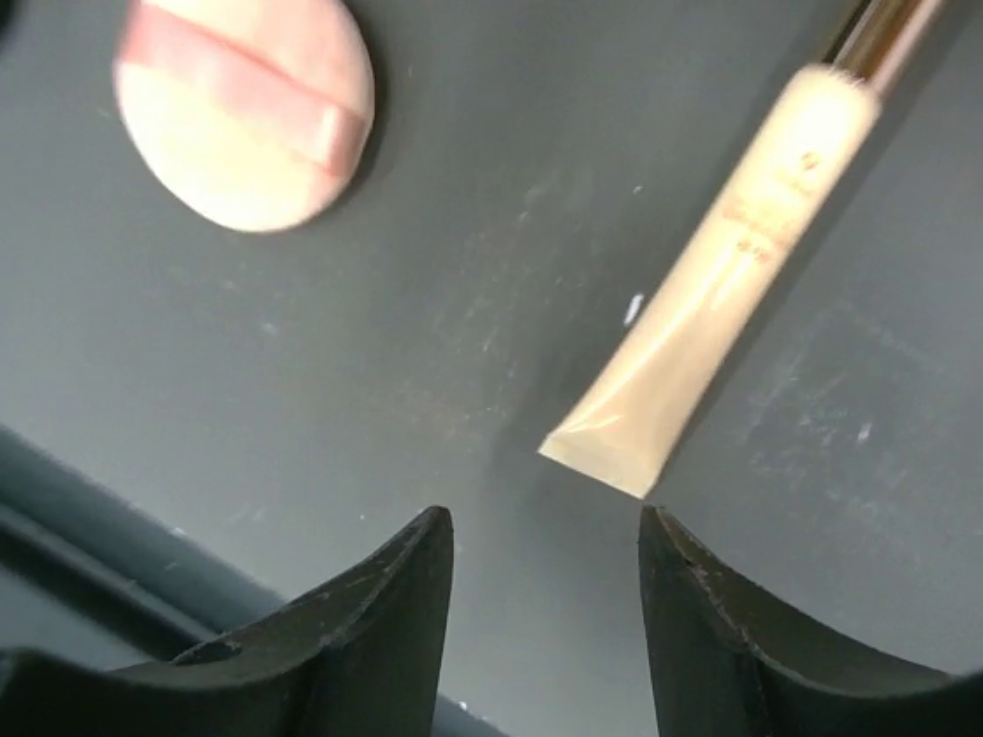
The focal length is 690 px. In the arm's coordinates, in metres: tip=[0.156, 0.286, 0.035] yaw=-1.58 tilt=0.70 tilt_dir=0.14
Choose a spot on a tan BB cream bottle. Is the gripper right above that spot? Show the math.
Tan BB cream bottle: at (619, 435)
Going straight down, the gripper lands at: (559, 488)
Gap right in the image ≈ 0.015 m
Gap up in the image ≈ 0.016 m
Image right, in the arm's axes = (cos(yaw), sin(yaw)) = (cos(-1.58), sin(-1.58)) = (-0.009, -1.000)
Image up, in the arm's axes = (-sin(yaw), cos(yaw)) = (1.000, -0.009)
Move = gap right × image right + gap up × image up = 0.015 × (-0.009, -1.000) + 0.016 × (1.000, -0.009) = (0.016, -0.015) m
Target = tip + move = (0.156, 0.286) + (0.016, -0.015) = (0.172, 0.271) m
Distance to move = √(0.016² + (-0.015)²) = 0.022 m
Lined up (within 0.02 m)? 0.022 ≥ 0.02, so no
